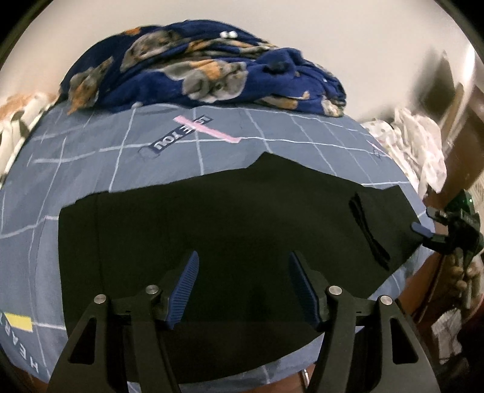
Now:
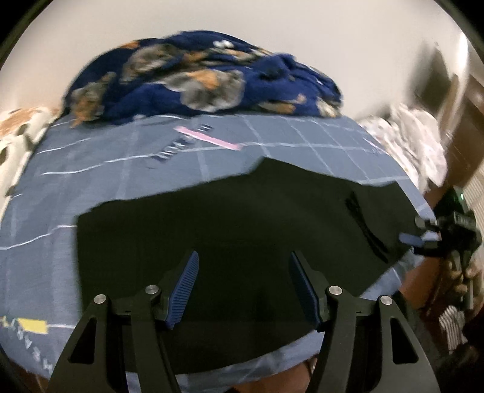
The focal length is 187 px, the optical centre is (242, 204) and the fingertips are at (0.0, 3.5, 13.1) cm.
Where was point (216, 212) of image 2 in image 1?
[214, 209]
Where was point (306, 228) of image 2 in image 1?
[308, 230]
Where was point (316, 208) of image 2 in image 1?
[319, 209]
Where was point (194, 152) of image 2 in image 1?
[193, 144]
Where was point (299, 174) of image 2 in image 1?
[302, 172]
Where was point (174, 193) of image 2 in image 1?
[169, 186]
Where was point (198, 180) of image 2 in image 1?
[196, 173]
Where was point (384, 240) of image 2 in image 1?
[386, 246]
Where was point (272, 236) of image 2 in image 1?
[272, 237]
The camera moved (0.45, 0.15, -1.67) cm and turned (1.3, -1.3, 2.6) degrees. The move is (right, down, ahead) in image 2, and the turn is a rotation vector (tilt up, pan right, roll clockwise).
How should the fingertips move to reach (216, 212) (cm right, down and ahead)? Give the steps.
Same point in image 1: (214, 209)
Lens distortion: small
With the camera's turn undone = (214, 209) rotated by (-1.3, 1.3, -2.6) degrees = (219, 214)
Disparity in x = 219 - 216 = 3 px, too small to triangulate
Estimated depth: about 20.6 cm
Right of the camera = (x - centre x) * depth / focal length = (216 - 242) * 20.6 / 187 = -2.9 cm
Down from the camera = (y - centre y) * depth / focal length = (212 - 204) * 20.6 / 187 = 0.9 cm
Offset = (right, down, depth) - fingertips = (-2.9, 0.9, 20.6) - (0.0, 3.5, 13.1) = (-2.9, -2.6, 7.5) cm
Would the fingertips close on that exact spot? no
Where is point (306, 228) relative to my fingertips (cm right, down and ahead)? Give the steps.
Same point in image 1: (308, 230)
Lens distortion: small
With the camera's turn undone = (308, 230) rotated by (-1.3, 1.3, -2.6) degrees = (314, 231)
Disparity in x = 314 - 306 = 8 px, too small to triangulate
Estimated depth: about 22.7 cm
Right of the camera: about 8.1 cm
Down from the camera: about 3.1 cm
Offset = (right, down, depth) - fingertips = (8.1, 3.1, 22.7) - (0.0, 3.5, 13.1) = (8.1, -0.4, 9.6) cm
Would the fingertips close on that exact spot? no
